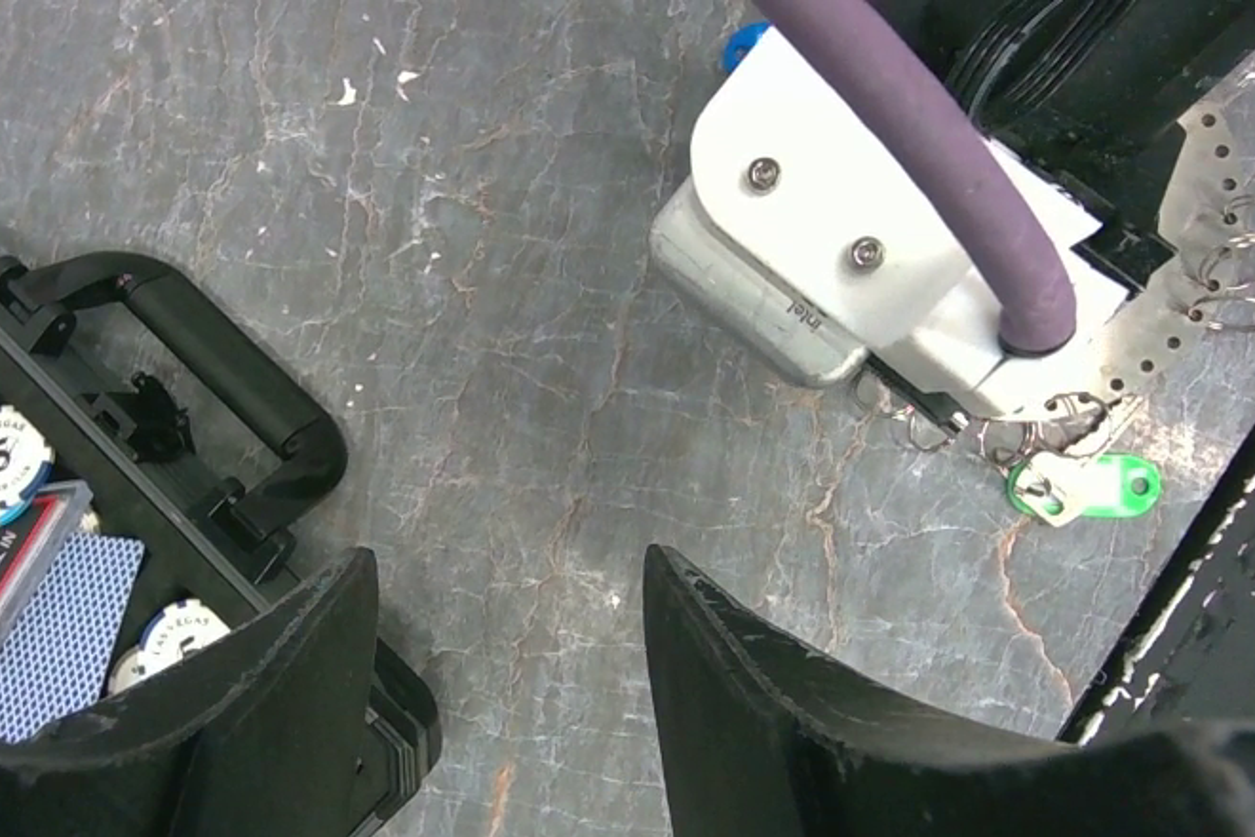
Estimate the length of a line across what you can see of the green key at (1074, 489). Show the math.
True size ≈ 5.0 cm
Edge pixels: (1008, 489), (1160, 489)
Apparent size = 1160 − 1008 = 152 px
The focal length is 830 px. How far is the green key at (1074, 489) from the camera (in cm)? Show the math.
Depth = focal length × true size / apparent size = 830 × 5.0 / 152 = 27.3 cm
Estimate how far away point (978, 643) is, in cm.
29.5
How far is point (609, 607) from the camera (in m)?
0.318
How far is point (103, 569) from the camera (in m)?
0.294
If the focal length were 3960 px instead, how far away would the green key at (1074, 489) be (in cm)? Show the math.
Depth = focal length × true size / apparent size = 3960 × 5.0 / 152 = 130.3 cm
